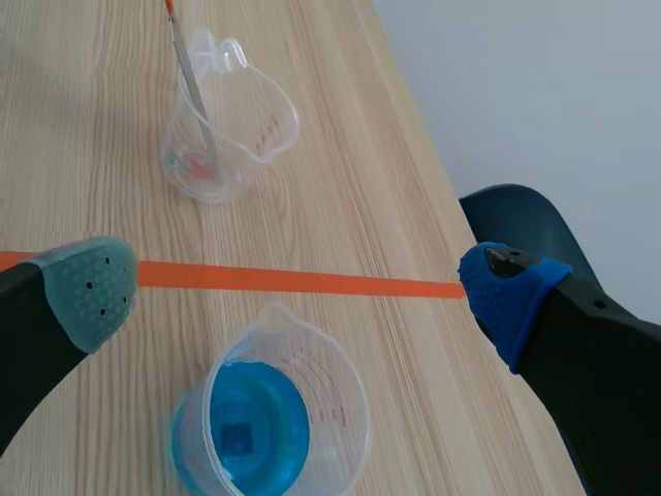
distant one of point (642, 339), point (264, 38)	point (264, 38)
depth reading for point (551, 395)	8.6 cm
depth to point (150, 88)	36.3 cm
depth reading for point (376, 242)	44.5 cm
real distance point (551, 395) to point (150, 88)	39.2 cm
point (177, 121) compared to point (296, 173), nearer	point (177, 121)
